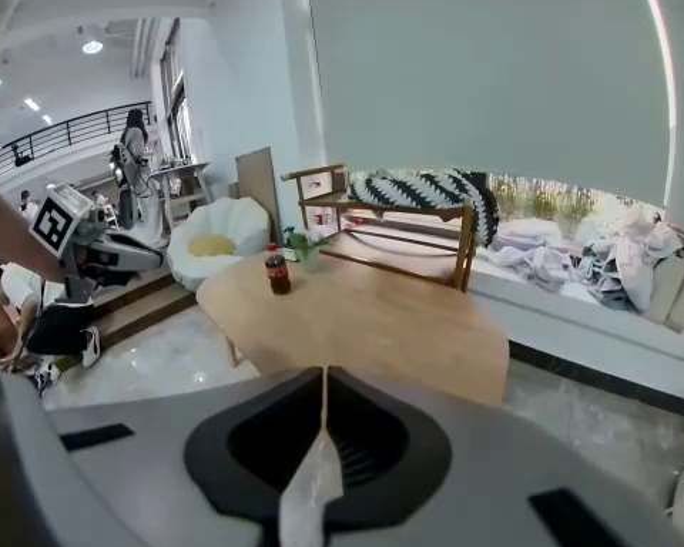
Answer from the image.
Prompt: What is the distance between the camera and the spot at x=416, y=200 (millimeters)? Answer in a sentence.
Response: From the lens, the spot at x=416, y=200 is about 553 mm away.

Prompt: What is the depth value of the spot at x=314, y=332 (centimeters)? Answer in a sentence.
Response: The spot at x=314, y=332 is at a depth of 50.4 cm.

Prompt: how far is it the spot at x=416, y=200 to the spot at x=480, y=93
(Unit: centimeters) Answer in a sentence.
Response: Taking depth into account, the spot at x=416, y=200 and the spot at x=480, y=93 are 65.5 cm apart.

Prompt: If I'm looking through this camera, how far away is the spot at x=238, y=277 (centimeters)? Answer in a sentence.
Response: In camera coordinates, the spot at x=238, y=277 has a depth of 79.4 cm.

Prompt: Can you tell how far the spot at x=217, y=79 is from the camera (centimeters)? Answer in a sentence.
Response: The spot at x=217, y=79 lies at roughly 143.6 cm from the camera.

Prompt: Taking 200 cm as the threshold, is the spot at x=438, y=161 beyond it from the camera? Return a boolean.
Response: False

